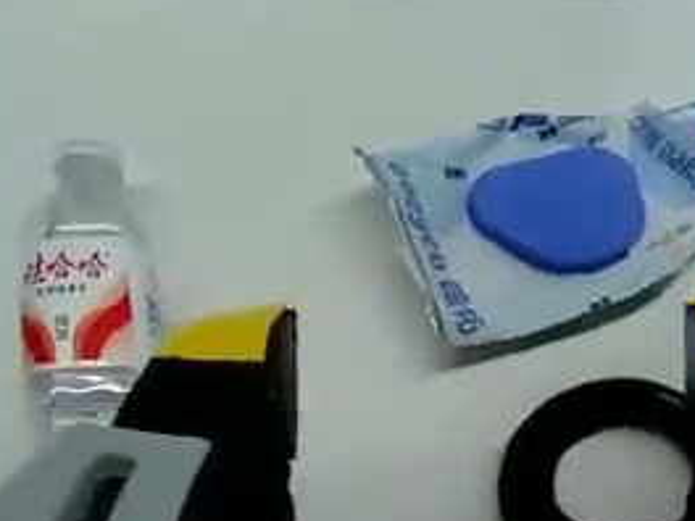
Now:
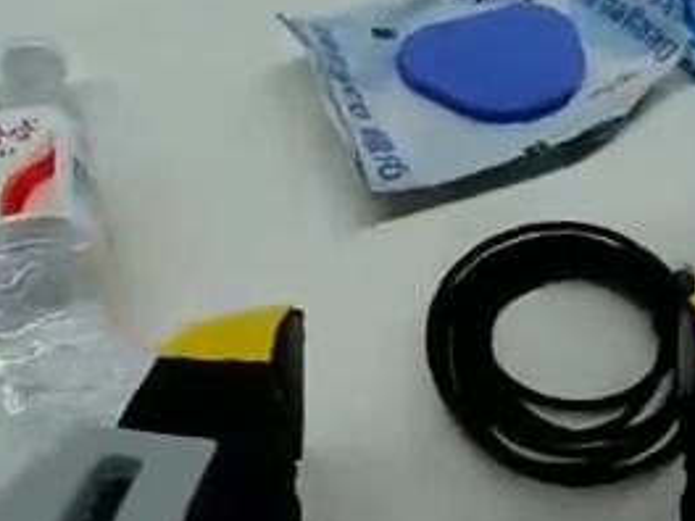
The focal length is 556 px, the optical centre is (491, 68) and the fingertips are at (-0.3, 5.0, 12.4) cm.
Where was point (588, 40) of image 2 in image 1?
[647, 188]
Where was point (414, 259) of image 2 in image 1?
[485, 411]
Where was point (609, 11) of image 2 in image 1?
[667, 158]
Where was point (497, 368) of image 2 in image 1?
[555, 507]
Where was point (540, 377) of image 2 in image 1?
[591, 516]
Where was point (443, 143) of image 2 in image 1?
[515, 296]
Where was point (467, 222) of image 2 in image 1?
[535, 377]
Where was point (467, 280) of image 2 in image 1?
[534, 427]
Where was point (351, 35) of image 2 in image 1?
[425, 176]
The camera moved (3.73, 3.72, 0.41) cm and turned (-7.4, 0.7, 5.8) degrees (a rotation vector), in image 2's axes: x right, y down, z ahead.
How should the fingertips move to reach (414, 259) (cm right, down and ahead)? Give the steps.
In image 1: (485, 411)
Lens distortion: large, but it has little effect on this depth
Corrected for the turn = (485, 411) rotated by (7.4, -0.7, -5.8) degrees = (508, 318)
Parallax in x = 508 - 414 = 94 px
Pixels from centre = 508 - 491 = 17 px
Depth = (focal length · move right - pixels from centre · move ahead) / parallax = (556 · 3.73 - 17 · 0.41) / 94 = (2073.88 - 6.97) / 94 = 2066.91 / 94 = 22.0 cm
Right of the camera ≈ -3.2 cm
Down from the camera ≈ 7.9 cm
From the fingertips = (right, down, depth) - fingertips = (-3.2, 7.9, 22.0) - (-0.3, 5.0, 12.4) = (-2.9, 2.9, 9.6) cm
Between the fingers? no
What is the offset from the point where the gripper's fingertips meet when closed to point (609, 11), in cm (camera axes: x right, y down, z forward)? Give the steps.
In image 1: (667, 158)
Lens distortion: too large to triangulate
Depth ≈ 34.1 cm
Right of the camera ≈ 7.4 cm
Down from the camera ≈ -3.6 cm
From the fingertips = (right, down, depth) - fingertips = (7.4, -3.6, 34.1) - (-0.3, 5.0, 12.4) = (7.7, -8.6, 21.7) cm
Between the fingers? no
